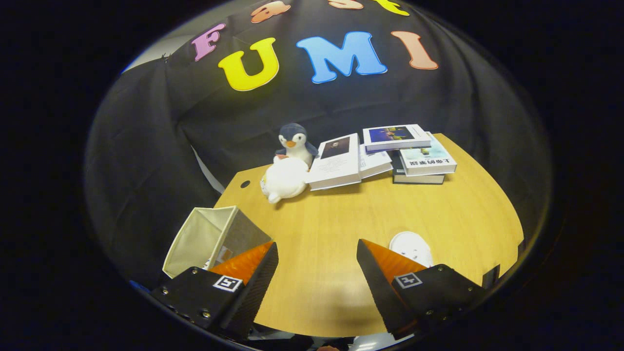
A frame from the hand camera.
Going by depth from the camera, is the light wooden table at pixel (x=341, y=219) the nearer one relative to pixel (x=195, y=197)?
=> Yes
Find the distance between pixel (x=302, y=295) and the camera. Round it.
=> 26 centimetres
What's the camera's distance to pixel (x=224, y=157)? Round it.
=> 89 centimetres
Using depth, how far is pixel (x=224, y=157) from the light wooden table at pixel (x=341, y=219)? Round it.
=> 87 centimetres
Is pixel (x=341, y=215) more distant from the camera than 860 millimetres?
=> No
